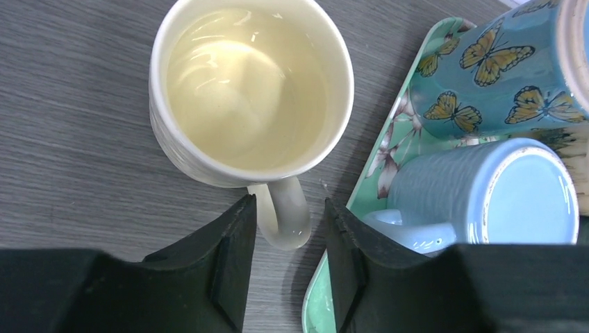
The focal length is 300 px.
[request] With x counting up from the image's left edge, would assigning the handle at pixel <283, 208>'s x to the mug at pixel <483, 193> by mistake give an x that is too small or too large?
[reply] too small
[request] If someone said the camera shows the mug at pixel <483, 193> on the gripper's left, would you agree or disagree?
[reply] disagree
